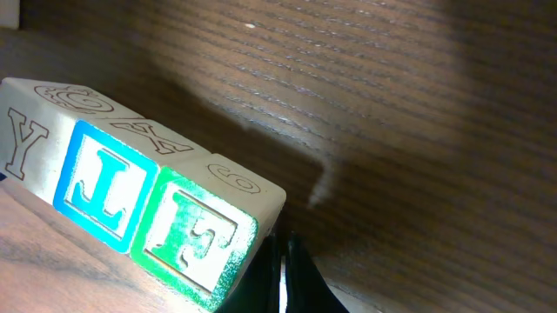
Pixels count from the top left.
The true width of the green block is 3cm.
